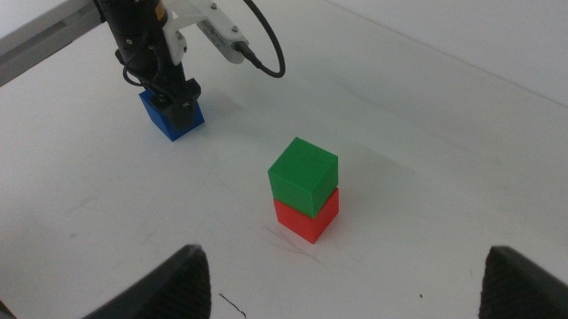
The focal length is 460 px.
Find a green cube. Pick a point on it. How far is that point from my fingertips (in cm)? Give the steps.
Where the fingertips would meet: pixel (348, 275), depth: about 11.9 cm
Green cube: pixel (304, 171), depth: about 43.2 cm
Ahead = object depth - fingertip depth = 43.2 - 11.9 = 31.3 cm
Right of the fingertips: about -2.4 cm
Down from the fingertips: about -1.5 cm
Total distance = sqrt(ahead^2 + right^2 + down^2) = sqrt(31.3^2 + (-2.4)^2 + (-1.5)^2) = 31.4 cm
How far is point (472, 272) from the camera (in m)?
0.48
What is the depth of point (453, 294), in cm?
46.8
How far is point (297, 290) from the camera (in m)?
0.47
